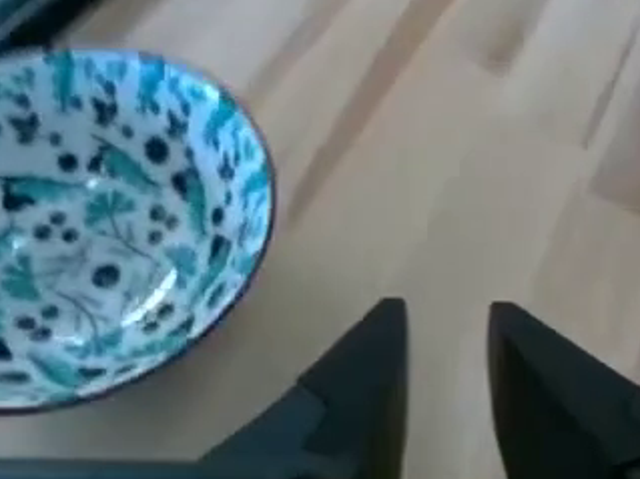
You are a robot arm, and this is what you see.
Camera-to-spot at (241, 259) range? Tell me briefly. Estimated at 19 cm.
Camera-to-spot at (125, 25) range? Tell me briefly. Estimated at 30 cm.
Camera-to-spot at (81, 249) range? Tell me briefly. Estimated at 24 cm.
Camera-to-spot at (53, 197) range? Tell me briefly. Estimated at 24 cm.
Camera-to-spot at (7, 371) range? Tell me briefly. Estimated at 20 cm.
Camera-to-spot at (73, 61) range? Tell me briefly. Estimated at 22 cm.
